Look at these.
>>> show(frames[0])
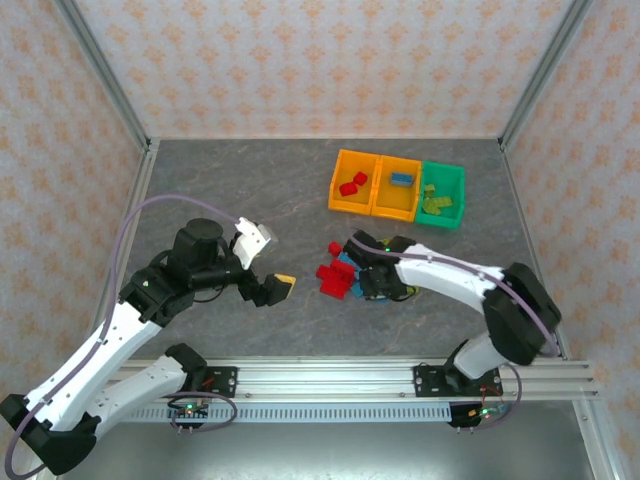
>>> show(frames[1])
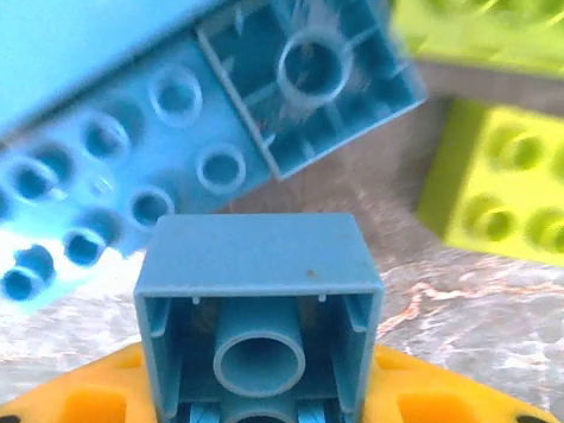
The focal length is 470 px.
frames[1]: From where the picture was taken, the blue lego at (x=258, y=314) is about 65 mm away.
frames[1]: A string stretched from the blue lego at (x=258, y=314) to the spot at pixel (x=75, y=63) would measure 49 mm.
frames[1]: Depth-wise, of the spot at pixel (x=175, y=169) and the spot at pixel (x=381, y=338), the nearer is the spot at pixel (x=175, y=169).
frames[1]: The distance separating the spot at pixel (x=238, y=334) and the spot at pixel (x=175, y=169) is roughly 41 mm.
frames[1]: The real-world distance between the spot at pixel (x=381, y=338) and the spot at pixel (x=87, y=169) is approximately 92 mm.
